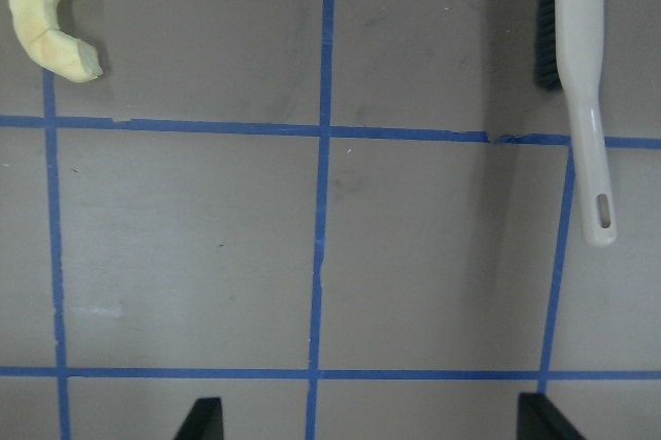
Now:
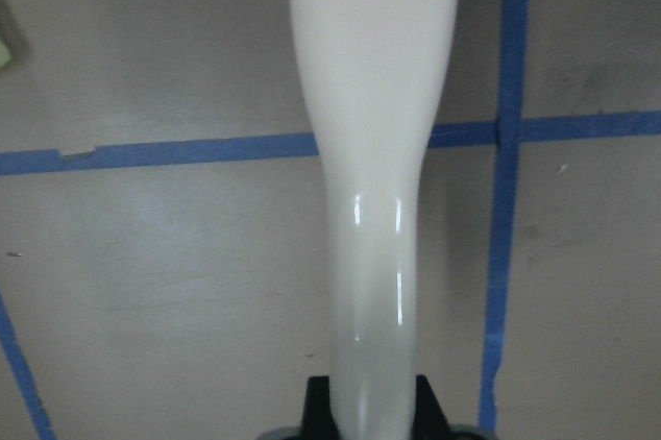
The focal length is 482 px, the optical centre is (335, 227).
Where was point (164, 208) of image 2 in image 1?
[157, 153]
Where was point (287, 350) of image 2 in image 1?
[210, 241]
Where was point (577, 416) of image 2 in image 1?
[368, 299]
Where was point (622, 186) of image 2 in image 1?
[378, 164]
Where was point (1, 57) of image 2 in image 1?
[96, 73]
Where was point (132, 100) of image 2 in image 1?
[152, 99]
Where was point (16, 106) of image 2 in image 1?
[96, 96]
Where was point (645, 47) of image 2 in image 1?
[381, 101]
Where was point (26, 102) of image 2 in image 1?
[102, 95]
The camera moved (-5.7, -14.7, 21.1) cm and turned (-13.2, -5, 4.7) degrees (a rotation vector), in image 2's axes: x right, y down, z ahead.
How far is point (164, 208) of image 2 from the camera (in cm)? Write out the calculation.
Match in image 1: (157, 153)
Lens distortion: small
Without the rotation = (157, 153) rotated by (13.2, 5, -4.7) degrees = (184, 51)
Disparity in y = 51 − 208 = -157 px
Pixels from centre = 51 − 227 = -176 px
Depth = (focal length × move down − pixels from centre × move ahead) / disparity = (482 × (-14.7) − (-176) × 21.1) / (-157) = (-7085.4 − (-3713.6)) / (-157) = -3371.8 / (-157) = 21.5 cm
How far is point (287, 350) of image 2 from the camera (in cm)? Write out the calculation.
Match in image 1: (210, 241)
Lens distortion: small
Without the rotation = (210, 241) rotated by (13.2, 5, -4.7) degrees = (249, 138)
Disparity in y = 138 − 350 = -212 px
Pixels from centre = 138 − 227 = -89 px
Depth = (focal length × move down − pixels from centre × move ahead) / disparity = (482 × (-14.7) − (-89) × 21.1) / (-212) = (-7085.4 − (-1877.9)) / (-212) = -5207.5 / (-212) = 24.6 cm
